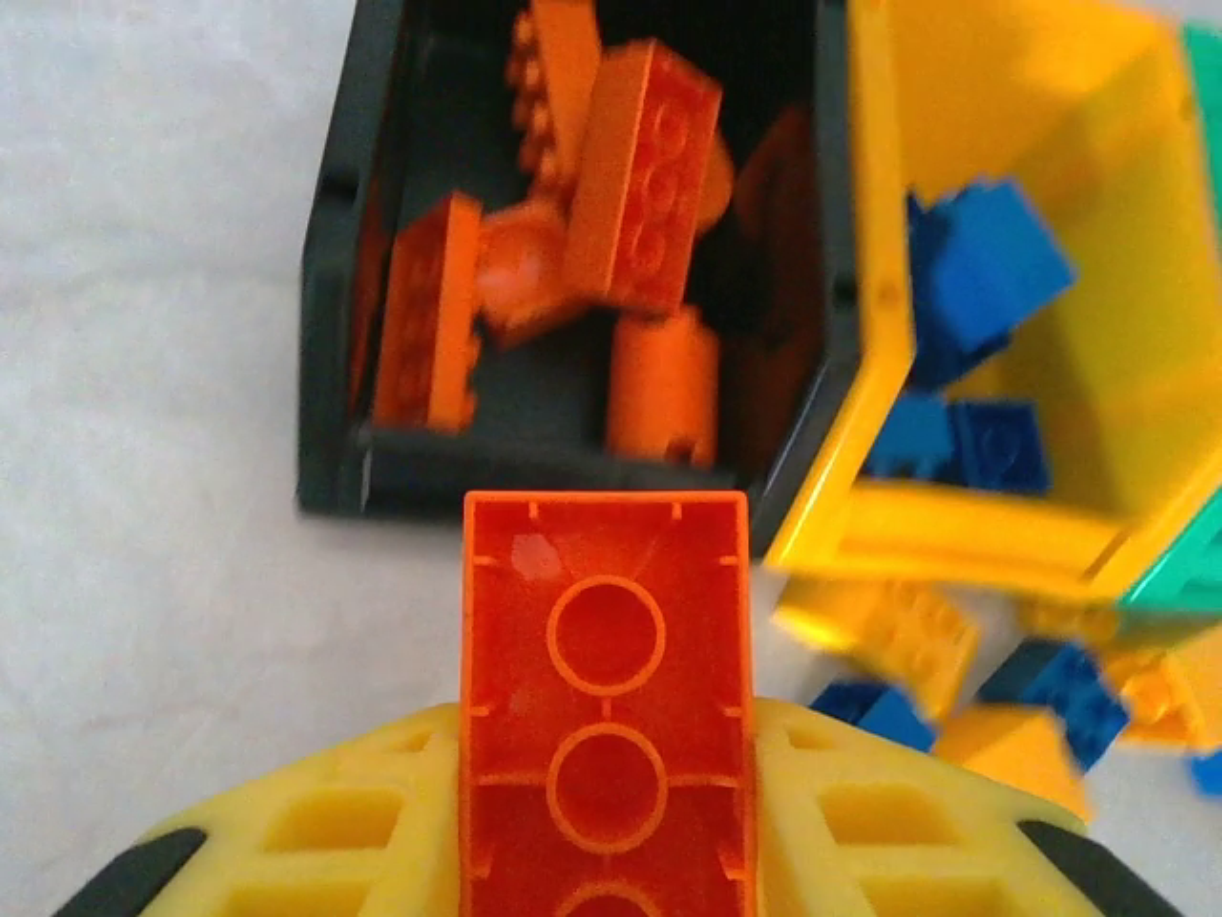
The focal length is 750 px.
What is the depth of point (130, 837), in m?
0.17
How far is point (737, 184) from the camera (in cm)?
22.3
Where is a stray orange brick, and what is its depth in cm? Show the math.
Position in the image: (655, 106)
Edge pixels: (617, 305), (666, 48)
Size in the image = √((666 - 617)² + (305 - 48)²) = 262 px
Real size ≈ 6.8 cm
Depth = focal length × real size / size in the image = 750 × 6.8 / 262 = 19.5 cm
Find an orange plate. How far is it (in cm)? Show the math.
Position in the image: (608, 765)
Edge pixels: (463, 704), (749, 704)
Size in the image = 749 - 463 = 286 px
Real size ≈ 3.0 cm
Depth = focal length × real size / size in the image = 750 × 3.0 / 286 = 7.9 cm
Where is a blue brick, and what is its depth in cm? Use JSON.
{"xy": [1045, 673], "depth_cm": 23.2}
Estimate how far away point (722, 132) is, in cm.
23.3
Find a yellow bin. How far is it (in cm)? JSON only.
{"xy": [1066, 96], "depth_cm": 24.8}
